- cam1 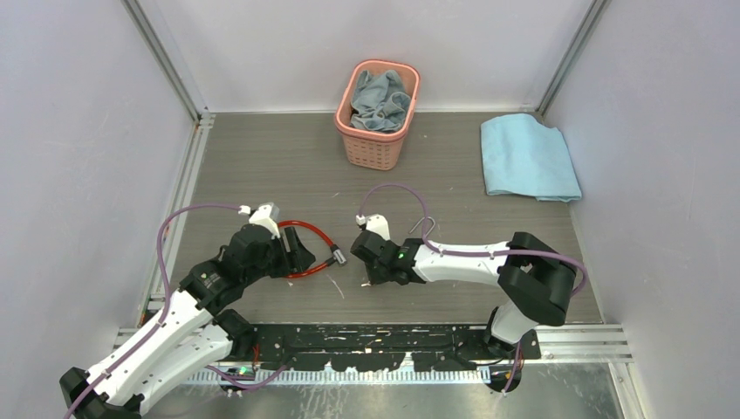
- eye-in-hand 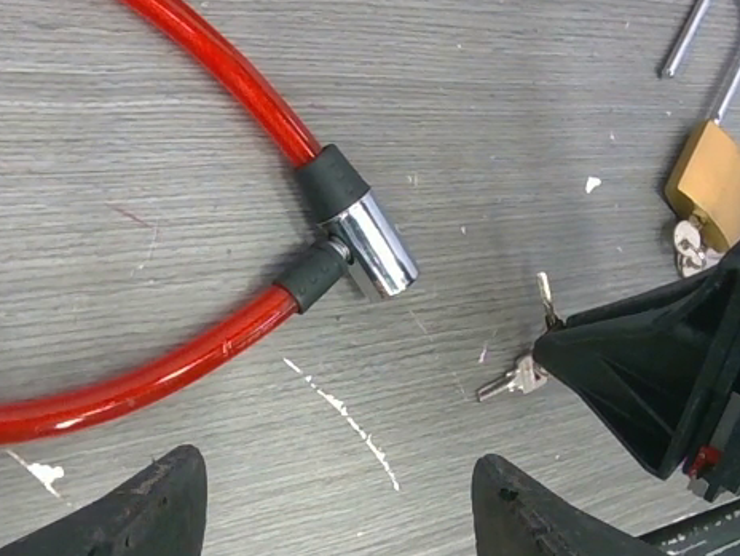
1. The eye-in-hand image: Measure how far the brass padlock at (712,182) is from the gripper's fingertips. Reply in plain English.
30.9 centimeters away.
